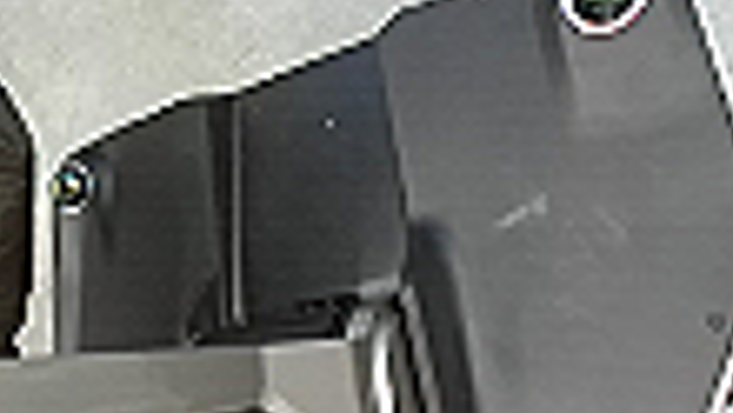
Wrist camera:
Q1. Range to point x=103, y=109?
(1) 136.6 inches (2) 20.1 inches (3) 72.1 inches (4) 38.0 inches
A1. (4) 38.0 inches

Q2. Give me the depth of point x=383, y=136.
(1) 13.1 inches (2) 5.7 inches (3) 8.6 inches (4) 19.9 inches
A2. (4) 19.9 inches

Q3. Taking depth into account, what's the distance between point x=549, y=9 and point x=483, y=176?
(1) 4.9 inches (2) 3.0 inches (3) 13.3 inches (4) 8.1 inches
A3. (1) 4.9 inches

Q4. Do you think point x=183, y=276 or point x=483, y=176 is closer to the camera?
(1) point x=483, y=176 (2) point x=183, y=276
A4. (1) point x=483, y=176

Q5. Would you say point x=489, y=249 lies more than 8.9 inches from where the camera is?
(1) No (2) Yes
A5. (2) Yes

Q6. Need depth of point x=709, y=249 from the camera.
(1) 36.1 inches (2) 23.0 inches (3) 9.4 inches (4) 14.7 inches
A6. (4) 14.7 inches

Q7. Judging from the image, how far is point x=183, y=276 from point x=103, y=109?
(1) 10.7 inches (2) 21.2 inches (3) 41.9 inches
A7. (2) 21.2 inches

